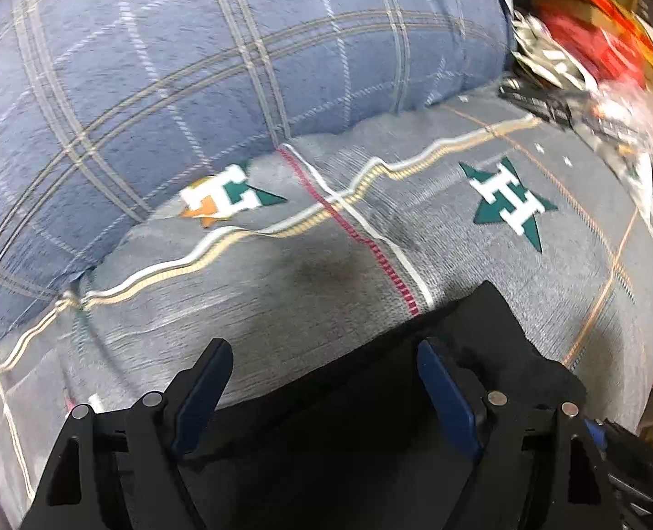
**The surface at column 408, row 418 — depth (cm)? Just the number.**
11.2

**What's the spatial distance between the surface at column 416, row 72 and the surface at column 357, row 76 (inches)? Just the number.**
3.6

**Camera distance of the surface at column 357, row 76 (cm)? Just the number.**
23.4

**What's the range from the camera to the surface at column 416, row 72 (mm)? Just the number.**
265

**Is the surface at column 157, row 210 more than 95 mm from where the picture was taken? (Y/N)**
Y

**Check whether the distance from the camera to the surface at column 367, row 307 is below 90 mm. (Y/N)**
N

